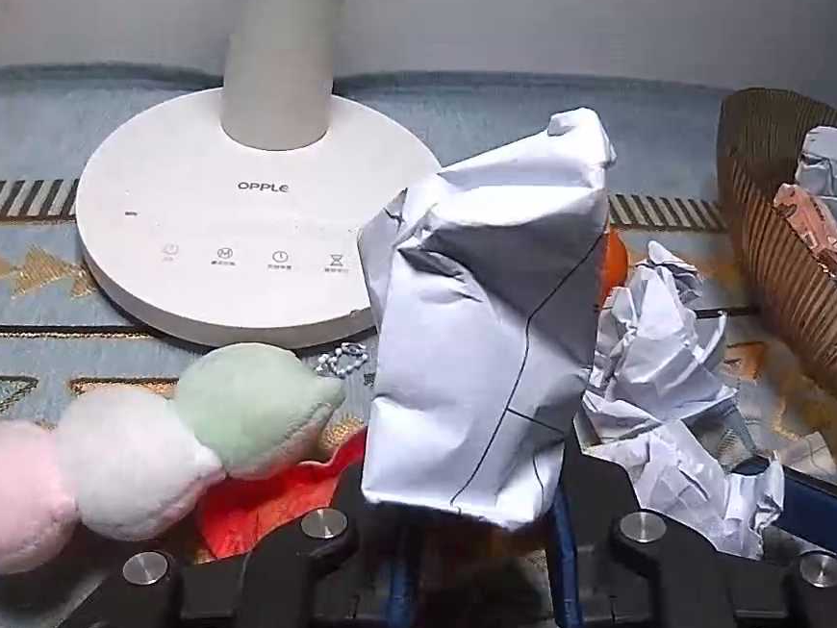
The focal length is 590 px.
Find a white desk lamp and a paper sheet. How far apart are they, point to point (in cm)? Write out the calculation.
White desk lamp: pixel (222, 211), depth ≈ 20.1 cm
Paper sheet: pixel (484, 263), depth ≈ 7.5 cm
Difference across the image ≈ 9.6 cm
Depth difference = 20.1 - 7.5 = 12.6 cm
Total distance = √(difference across the image² + depth difference²) = √(9.6² + 12.6²) = 15.8 cm
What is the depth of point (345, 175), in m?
0.234
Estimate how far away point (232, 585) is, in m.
0.071
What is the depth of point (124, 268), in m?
0.169
